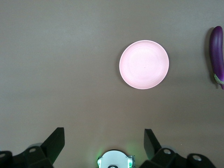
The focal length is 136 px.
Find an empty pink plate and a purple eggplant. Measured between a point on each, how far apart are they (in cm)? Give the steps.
Empty pink plate: pixel (144, 64), depth ~ 56.0 cm
Purple eggplant: pixel (216, 56), depth ~ 50.8 cm
Gap across the image ~ 26.4 cm
Depth gap = 56.0 - 50.8 = 5.2 cm
Total distance = sqrt(gap across the image**2 + depth gap**2) = sqrt(26.4**2 + 5.2**2) = 26.9 cm
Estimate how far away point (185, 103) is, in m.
0.608
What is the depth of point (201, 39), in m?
0.529
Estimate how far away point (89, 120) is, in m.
0.660
